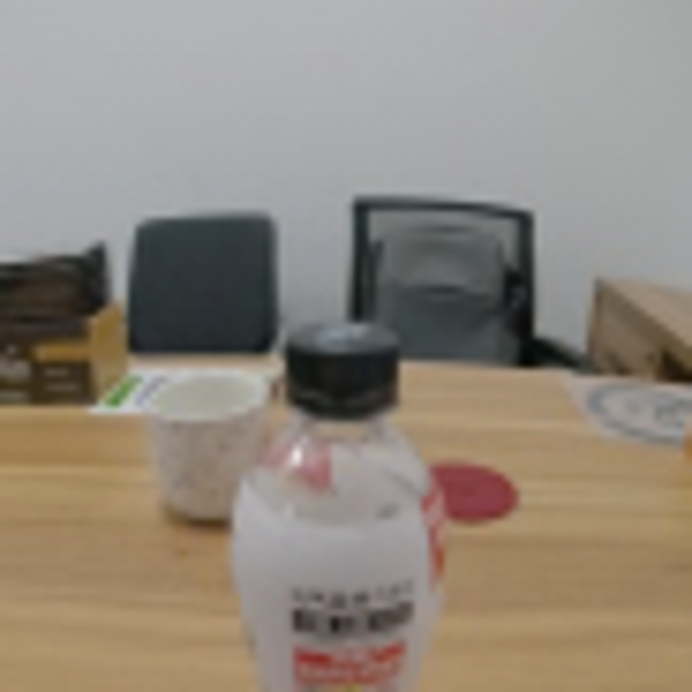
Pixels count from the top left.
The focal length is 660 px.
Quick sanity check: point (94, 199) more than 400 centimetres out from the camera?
No
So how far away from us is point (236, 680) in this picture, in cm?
Approximately 31.2 centimetres
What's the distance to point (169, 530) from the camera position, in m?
Approximately 0.452 metres
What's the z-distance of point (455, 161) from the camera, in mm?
Approximately 1797 millimetres
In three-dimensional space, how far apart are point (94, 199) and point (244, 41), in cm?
Approximately 63.3 centimetres
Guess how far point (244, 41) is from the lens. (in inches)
Approximately 67.6 inches
